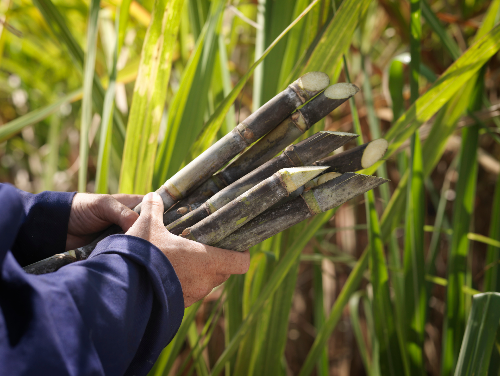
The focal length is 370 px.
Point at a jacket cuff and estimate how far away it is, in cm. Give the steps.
Position in the image: (153, 269)
Endpoints: (116, 235), (183, 315)
Span in pixels = sqrt((183 - 116)^2 + (315 - 235)^2) = 104 px
Actual span ≈ 10.7 cm
Distance from the camera = focal length * actual span / span in pixels = 370 * 10.7 / 104 = 38.1 cm
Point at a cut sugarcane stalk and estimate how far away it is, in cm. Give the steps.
Position in the image: (240, 137)
Endpoints: (137, 211), (326, 74)
Span in pixels = sqrt((326 - 137)^2 + (211 - 74)^2) = 233 px
Actual span ≈ 27.7 cm
Distance from the camera = focal length * actual span / span in pixels = 370 * 27.7 / 233 = 44.0 cm
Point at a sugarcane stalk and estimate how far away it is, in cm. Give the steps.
Position in the image: (265, 147)
Endpoints: (163, 222), (355, 85)
Span in pixels = sqrt((355 - 163)^2 + (222 - 85)^2) = 236 px
Actual span ≈ 28.7 cm
Distance from the camera = focal length * actual span / span in pixels = 370 * 28.7 / 236 = 45.0 cm
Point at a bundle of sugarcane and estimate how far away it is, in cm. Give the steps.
Position in the image: (250, 162)
Endpoints: (32, 272), (357, 89)
Span in pixels = sqrt((357 - 32)^2 + (272 - 89)^2) = 373 px
Actual span ≈ 43.0 cm
Distance from the camera = focal length * actual span / span in pixels = 370 * 43.0 / 373 = 42.7 cm
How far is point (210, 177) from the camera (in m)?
0.476
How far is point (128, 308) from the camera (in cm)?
35.2
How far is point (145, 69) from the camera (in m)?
0.571
